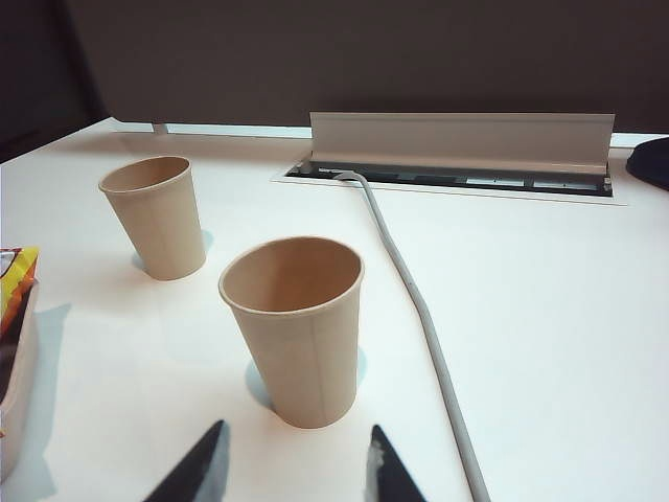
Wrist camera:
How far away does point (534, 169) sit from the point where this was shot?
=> 558 mm
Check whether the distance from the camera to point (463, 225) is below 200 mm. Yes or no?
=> no
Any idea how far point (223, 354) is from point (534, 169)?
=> 416 mm
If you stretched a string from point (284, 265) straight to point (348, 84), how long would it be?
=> 431 mm
